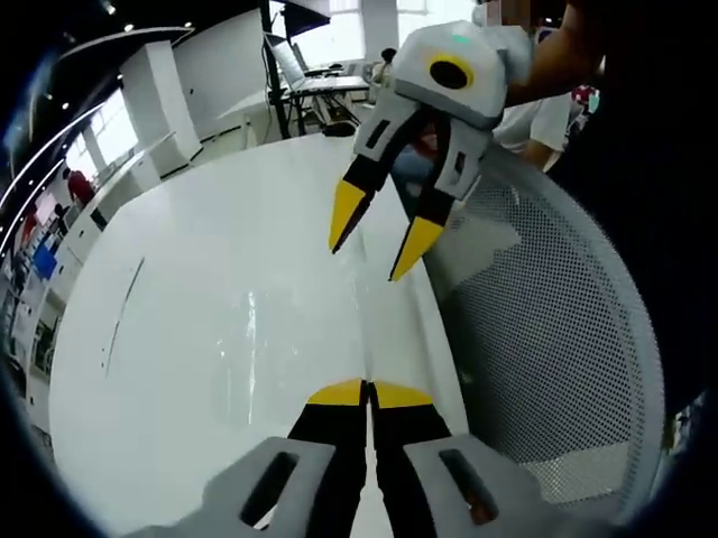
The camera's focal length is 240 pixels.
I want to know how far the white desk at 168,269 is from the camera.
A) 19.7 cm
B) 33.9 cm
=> B
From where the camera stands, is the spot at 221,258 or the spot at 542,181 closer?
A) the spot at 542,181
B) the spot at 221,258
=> A
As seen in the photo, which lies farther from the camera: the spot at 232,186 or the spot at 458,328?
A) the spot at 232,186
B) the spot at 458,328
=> A
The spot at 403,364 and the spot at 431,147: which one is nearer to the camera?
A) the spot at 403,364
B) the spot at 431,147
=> B
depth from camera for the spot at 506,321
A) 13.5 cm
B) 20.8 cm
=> B
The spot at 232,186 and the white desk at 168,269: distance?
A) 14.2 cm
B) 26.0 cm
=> B
